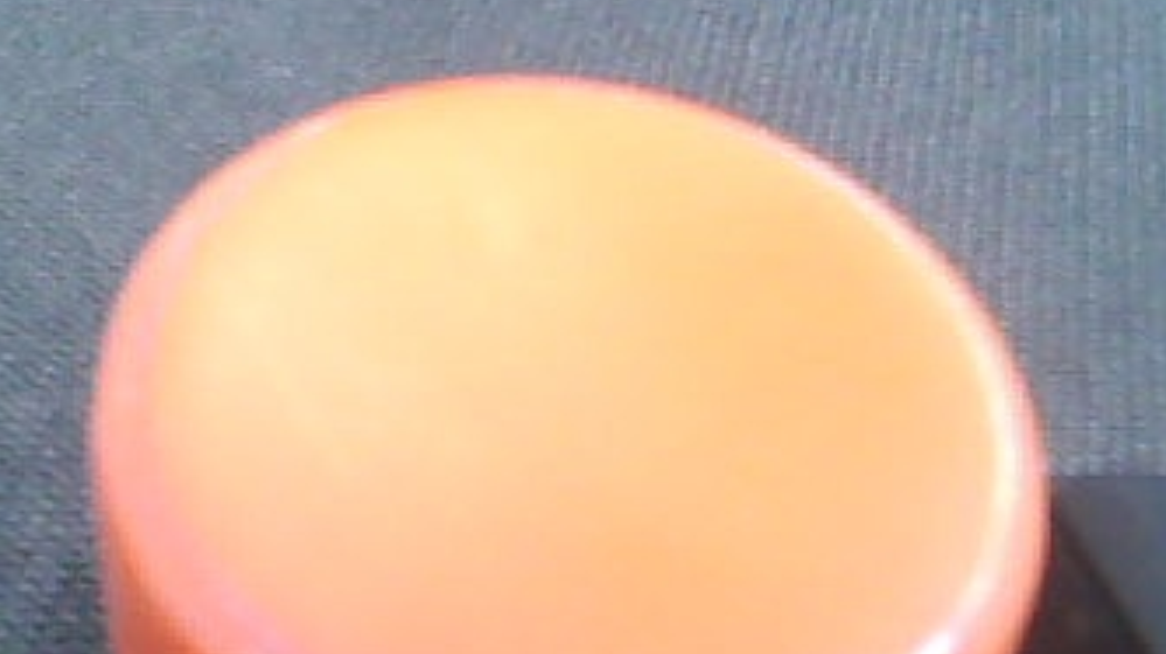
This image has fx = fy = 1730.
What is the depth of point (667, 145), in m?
0.094
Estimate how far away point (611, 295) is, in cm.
8.5
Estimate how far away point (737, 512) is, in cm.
7.5
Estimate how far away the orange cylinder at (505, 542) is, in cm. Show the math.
True span ≈ 4.1 cm
Opposite edges: (103, 542), (1041, 542)
Span in the image = 1041 − 103 = 938 px
Depth = focal length × true span ÷ span in the image = 1730 × 4.1 ÷ 938 = 7.6 cm
